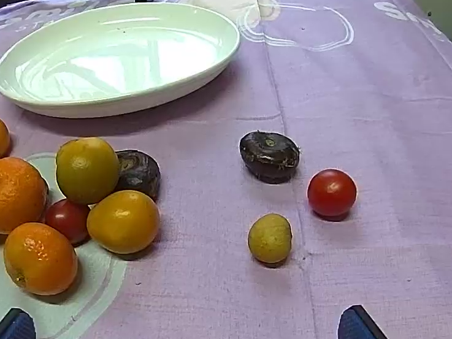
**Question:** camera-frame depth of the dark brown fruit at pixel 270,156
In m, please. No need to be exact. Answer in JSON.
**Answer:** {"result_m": 0.25}

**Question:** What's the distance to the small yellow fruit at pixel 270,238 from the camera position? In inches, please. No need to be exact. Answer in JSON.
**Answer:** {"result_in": 8}

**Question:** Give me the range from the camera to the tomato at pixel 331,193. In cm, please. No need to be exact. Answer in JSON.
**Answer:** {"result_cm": 22}

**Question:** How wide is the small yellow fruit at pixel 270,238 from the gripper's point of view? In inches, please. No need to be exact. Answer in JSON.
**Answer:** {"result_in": 1}

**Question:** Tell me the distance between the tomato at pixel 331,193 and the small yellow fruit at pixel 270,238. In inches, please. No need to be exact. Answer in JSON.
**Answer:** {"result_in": 2}

